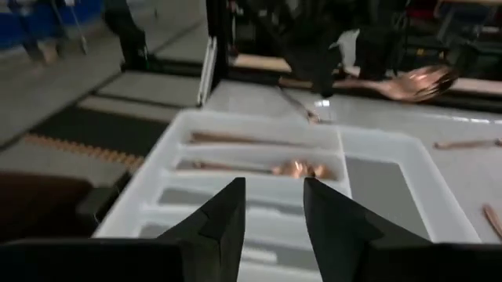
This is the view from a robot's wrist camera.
### In the wrist camera image, what side-to-side and up-down translation aligns the tool tip with the slim copper handle located at (490, 215), in cm? A rough figure will do. Use signs: + is right and down.
[31, 15]

### How far apart are the jaw tips and the spoon located at (295, 168), in cm? A rough figure will do.
25

### Estimate how much forward motion is left before the fingertips draw even with the slim copper handle located at (490, 215). Use cm. A rough figure will do.
19

